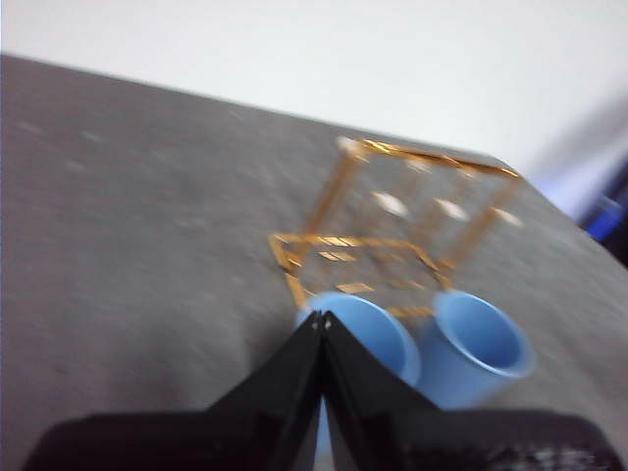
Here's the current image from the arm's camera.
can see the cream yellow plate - No.
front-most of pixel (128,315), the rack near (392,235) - Pixel (128,315).
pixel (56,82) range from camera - 59 centimeters.
